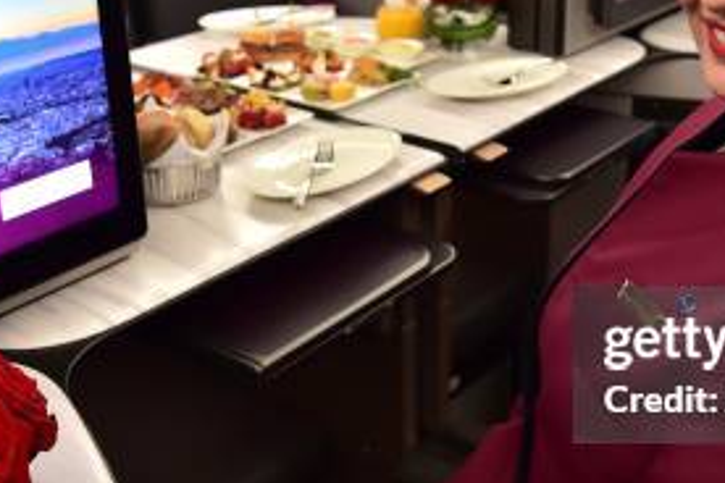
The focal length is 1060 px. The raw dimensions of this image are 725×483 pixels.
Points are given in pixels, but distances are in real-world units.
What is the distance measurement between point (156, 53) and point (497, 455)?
4.81ft

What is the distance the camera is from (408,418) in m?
1.94

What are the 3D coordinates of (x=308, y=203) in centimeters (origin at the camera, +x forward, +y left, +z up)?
(157, 8, 6)

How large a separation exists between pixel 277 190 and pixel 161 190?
0.17 metres

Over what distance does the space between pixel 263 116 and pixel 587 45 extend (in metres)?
0.84

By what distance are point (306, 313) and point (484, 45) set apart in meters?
1.05

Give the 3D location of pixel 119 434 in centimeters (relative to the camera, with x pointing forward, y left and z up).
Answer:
(163, 36, -29)

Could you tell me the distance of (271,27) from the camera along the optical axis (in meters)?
2.48

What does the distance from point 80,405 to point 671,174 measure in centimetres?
104

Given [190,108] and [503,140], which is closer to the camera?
[190,108]

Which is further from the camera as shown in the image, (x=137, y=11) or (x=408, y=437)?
(x=137, y=11)

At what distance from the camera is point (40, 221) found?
1.32 m

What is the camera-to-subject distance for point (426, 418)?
2018 mm

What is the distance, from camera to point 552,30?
2.21 meters

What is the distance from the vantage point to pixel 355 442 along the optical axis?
204 centimetres

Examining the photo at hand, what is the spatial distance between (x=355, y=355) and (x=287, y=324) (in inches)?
20.3

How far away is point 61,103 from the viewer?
1.28 metres

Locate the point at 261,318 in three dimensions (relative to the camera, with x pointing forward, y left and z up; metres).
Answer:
(1.47, 0.14, -0.10)

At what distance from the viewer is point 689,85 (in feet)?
7.57

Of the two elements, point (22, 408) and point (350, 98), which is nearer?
point (22, 408)

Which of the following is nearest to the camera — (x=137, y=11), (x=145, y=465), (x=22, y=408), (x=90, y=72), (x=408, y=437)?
(x=22, y=408)

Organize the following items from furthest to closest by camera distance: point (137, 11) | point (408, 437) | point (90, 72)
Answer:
point (137, 11), point (408, 437), point (90, 72)

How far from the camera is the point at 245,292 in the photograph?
5.02 feet
